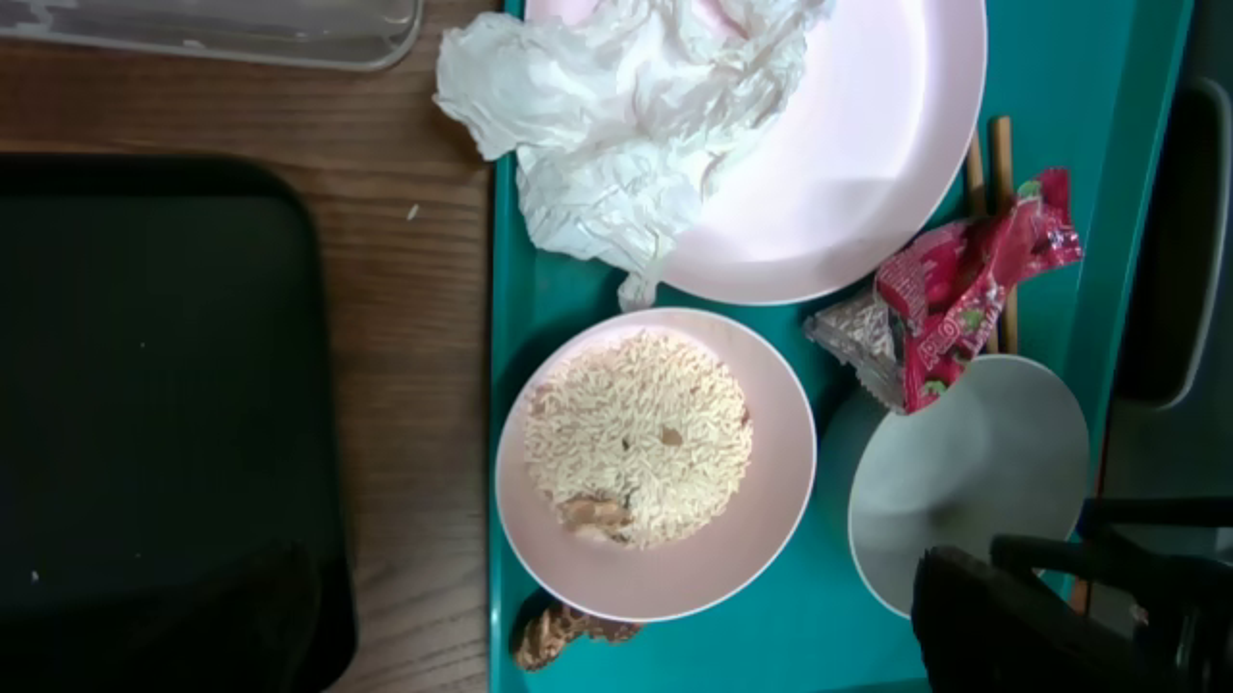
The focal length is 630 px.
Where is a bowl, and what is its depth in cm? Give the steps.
Pixel: (636, 586)
Edge pixels: (508, 538), (801, 391)
Span in pixels = √((801 − 508)² + (538 − 391)²) = 328 px
Actual span ≈ 12.0 cm
Depth = focal length × actual span ÷ span in pixels = 630 × 12.0 ÷ 328 = 23.0 cm
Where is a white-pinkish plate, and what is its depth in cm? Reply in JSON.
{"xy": [833, 193], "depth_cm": 26.5}
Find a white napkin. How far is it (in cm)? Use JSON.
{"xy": [627, 99], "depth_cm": 22.9}
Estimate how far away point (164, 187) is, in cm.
21.4
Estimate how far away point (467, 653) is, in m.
0.276
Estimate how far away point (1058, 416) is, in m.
0.269
